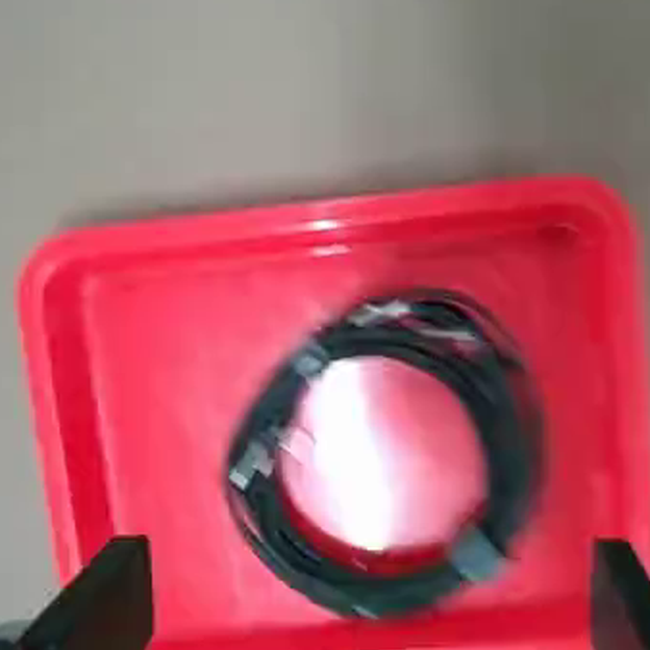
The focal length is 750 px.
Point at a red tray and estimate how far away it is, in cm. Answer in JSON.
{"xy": [158, 324], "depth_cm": 42.5}
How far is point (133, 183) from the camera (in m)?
0.420
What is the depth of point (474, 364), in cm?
39.8
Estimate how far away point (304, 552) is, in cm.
42.0
